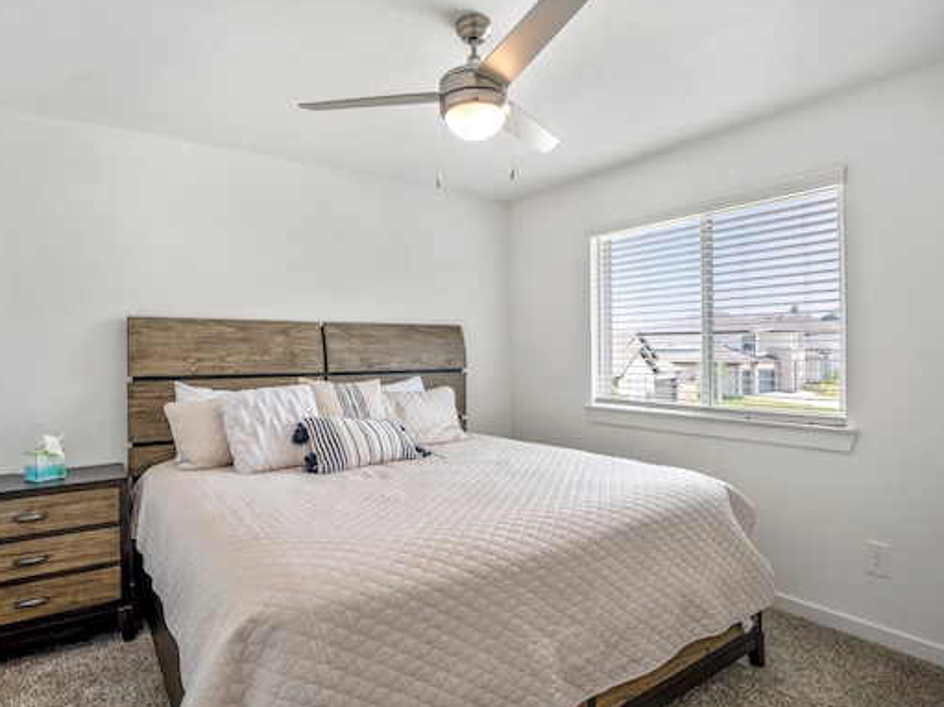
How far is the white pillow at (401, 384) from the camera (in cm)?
349.4
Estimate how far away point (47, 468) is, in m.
2.359
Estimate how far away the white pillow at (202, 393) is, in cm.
280.1
